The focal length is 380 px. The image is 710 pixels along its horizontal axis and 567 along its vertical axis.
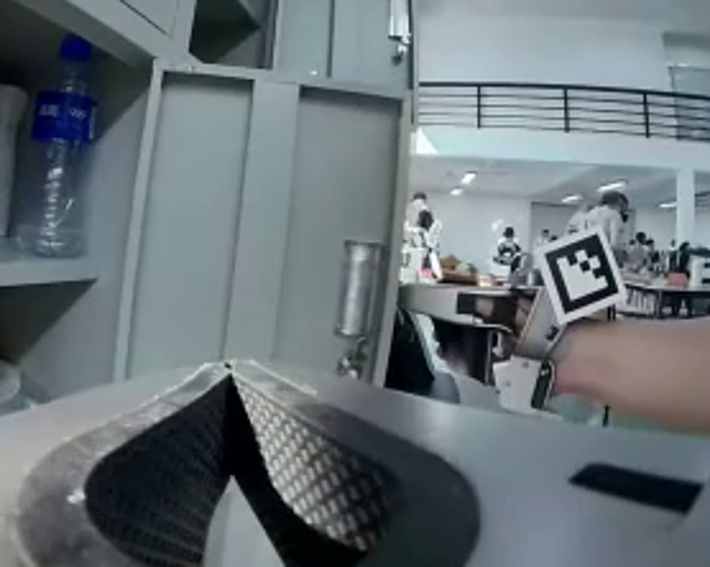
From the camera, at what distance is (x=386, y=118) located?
0.362m

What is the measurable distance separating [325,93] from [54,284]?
36.0 centimetres

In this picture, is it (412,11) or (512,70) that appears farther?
(512,70)

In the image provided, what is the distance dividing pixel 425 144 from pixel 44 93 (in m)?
6.689

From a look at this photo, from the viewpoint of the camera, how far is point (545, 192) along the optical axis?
22.897 ft

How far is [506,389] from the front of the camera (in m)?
0.357

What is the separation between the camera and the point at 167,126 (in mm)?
310

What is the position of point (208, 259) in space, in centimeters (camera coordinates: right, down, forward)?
(-13.1, -1.9, 33.6)

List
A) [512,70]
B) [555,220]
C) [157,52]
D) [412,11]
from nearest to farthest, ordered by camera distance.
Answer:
[157,52]
[412,11]
[512,70]
[555,220]

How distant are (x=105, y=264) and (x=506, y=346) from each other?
1.284ft

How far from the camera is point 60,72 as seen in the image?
0.269 metres

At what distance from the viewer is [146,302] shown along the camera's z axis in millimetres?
332

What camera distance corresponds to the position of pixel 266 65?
590 mm

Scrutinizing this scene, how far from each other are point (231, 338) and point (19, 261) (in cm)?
20.1

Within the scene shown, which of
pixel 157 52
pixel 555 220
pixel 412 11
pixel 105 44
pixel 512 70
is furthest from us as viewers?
pixel 555 220

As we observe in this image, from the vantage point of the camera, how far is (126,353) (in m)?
0.328

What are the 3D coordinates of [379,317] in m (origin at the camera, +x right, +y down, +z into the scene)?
(0.023, 0.033, 0.391)

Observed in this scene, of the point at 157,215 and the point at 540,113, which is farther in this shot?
the point at 540,113

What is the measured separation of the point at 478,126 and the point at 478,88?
2.096 ft

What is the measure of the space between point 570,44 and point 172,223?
7.401m

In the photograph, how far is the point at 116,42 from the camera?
24.4 cm

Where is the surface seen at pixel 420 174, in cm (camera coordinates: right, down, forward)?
(116.4, -180.2, 667.2)

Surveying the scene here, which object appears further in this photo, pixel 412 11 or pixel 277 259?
pixel 412 11
